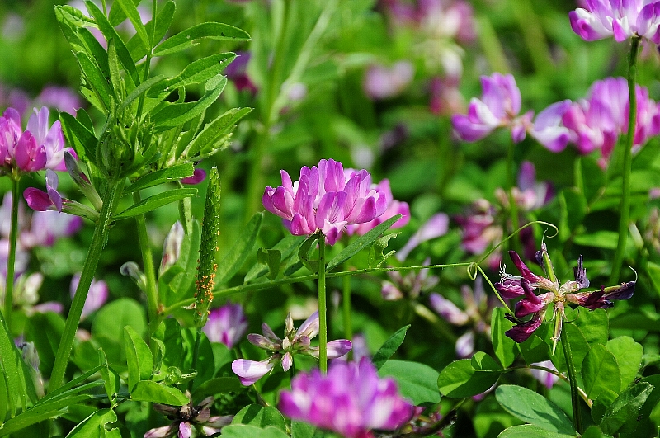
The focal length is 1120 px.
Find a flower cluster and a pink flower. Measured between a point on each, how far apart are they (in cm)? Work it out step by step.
Flower cluster: at (551, 295), depth ≈ 21.9 cm
Pink flower: at (324, 200), depth ≈ 21.4 cm
Difference in the image plane ≈ 4.8 cm
Depth difference = 21.9 - 21.4 = 0.5 cm
Straight-line distance = √(difference in the image plane² + depth difference²) = √(4.8² + 0.5²) = 4.8 cm
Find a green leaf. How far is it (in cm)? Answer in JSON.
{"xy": [199, 35], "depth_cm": 22.7}
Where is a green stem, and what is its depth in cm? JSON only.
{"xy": [627, 167], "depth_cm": 24.5}
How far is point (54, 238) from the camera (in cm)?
32.7
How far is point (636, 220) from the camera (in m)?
0.284
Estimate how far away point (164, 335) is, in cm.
22.9
